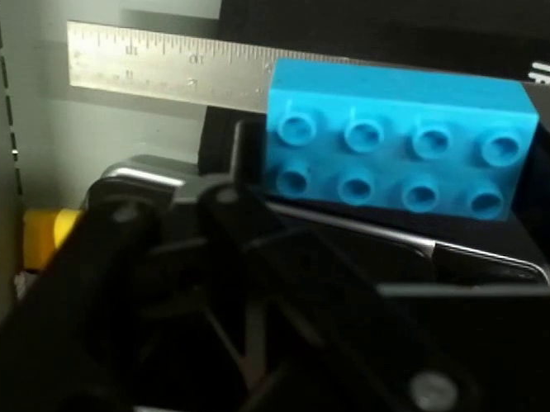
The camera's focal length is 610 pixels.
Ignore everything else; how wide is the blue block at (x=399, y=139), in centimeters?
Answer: Around 3.7 centimeters across.
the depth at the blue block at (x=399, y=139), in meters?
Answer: It's roughly 0.147 meters from the lens.
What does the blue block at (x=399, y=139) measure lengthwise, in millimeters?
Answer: around 63 millimeters
